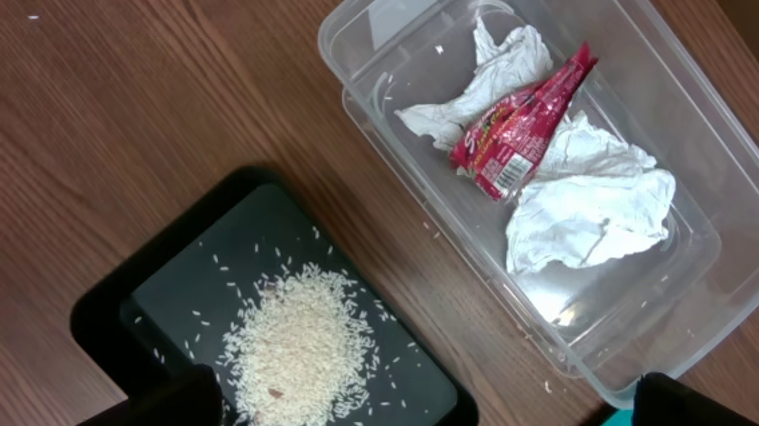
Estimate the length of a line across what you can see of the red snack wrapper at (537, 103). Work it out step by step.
Real span ≈ 12.8 cm
Opposite edges: (476, 182), (585, 43)
Span in the image = sqrt((585 - 476)^2 + (182 - 43)^2) = 177 px
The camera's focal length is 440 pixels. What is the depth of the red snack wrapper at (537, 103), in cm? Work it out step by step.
Depth = focal length * real span / span in the image = 440 * 12.8 / 177 = 31.8 cm
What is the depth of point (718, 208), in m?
0.36
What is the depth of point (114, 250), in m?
0.34
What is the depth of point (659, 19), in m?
0.28
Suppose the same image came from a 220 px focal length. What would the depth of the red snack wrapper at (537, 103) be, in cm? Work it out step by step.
Depth = focal length * real span / span in the image = 220 * 12.8 / 177 = 15.9 cm
